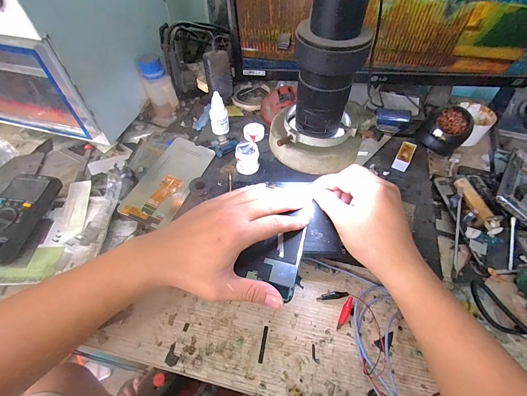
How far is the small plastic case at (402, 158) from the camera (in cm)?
43.0
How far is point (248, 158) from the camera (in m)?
0.396
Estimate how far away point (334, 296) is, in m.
0.324
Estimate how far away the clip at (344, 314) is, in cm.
31.4
